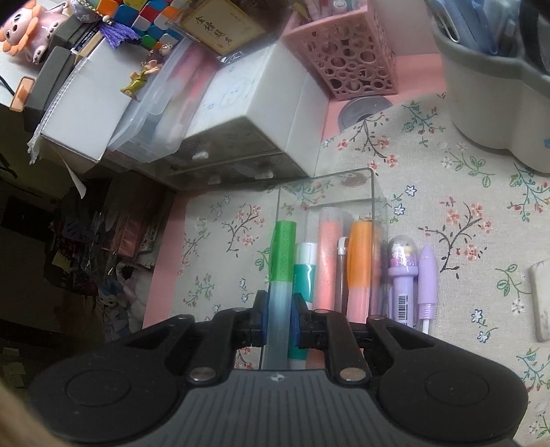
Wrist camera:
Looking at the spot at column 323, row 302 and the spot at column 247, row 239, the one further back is the spot at column 247, row 239.
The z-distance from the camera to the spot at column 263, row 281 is 9 inches.
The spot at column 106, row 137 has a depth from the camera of 7 inches.
